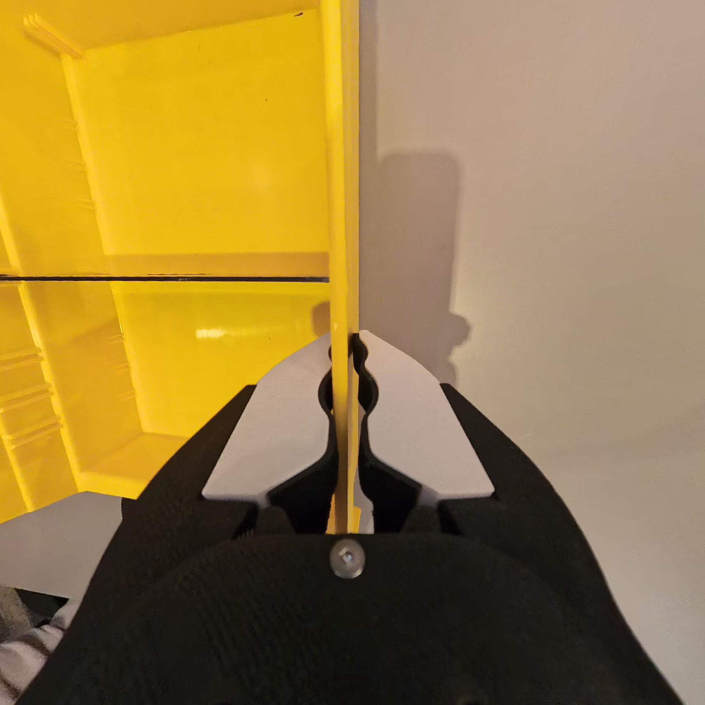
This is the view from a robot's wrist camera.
i need the depth for pixel (688, 430)
Use cm. Roughly is fine. approx. 17 centimeters
Work out how far the thin dark divider near (164, 278) is from the camera's viewpoint. Use cm. Roughly is fine. approx. 16 centimeters
The yellow bin near (343, 191) is it farther from camera than pixel (664, 58)? Return a boolean. false
Of pixel (100, 530) and pixel (491, 179), which sits deeper in the scene? pixel (100, 530)
The thin dark divider near (164, 278) to pixel (688, 430), how far (cm)? Roughly is fine. approx. 31 centimeters
What depth does the camera see pixel (354, 203) at (cm)? Roughly is fine. approx. 13 centimeters
From this vantage point, how far off is pixel (105, 358) (cm)? Roughly is fine. approx. 21 centimeters
Camera-to-pixel (467, 35) range (cm)? Roughly is fine. approx. 14 centimeters
